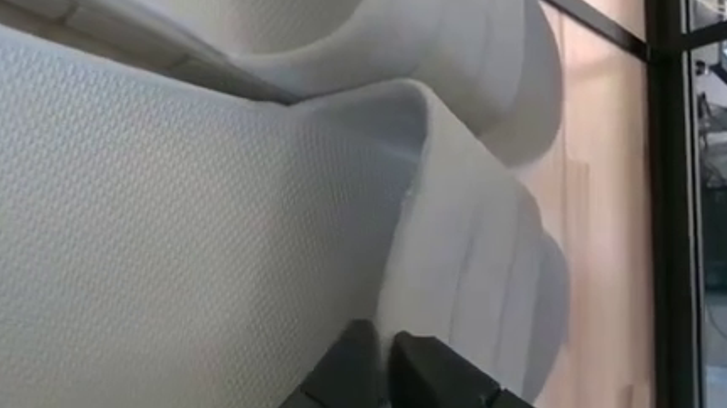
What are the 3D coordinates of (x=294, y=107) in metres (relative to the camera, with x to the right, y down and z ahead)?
(-0.019, -0.025, 0.146)

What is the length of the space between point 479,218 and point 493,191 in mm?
10

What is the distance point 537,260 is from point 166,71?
0.113 meters

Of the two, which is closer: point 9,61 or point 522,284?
point 9,61

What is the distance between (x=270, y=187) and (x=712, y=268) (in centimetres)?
268.8

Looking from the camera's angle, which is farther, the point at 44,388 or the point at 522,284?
the point at 522,284

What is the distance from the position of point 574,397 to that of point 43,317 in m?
0.239

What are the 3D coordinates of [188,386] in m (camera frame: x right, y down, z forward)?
(-0.040, 0.042, 0.121)

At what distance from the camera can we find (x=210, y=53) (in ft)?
0.432

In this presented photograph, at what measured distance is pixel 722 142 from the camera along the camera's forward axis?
2.720 meters

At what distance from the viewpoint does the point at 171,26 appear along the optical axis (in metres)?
0.125

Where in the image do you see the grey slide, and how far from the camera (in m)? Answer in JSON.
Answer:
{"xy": [41, 243], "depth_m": 0.104}

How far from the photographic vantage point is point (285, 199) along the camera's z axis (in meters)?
0.143

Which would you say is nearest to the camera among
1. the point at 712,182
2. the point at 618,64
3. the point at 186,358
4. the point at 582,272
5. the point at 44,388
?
the point at 44,388

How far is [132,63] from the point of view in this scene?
13.3 cm

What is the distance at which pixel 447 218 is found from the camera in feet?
0.419

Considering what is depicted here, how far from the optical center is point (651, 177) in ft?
1.116

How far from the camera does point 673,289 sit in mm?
324
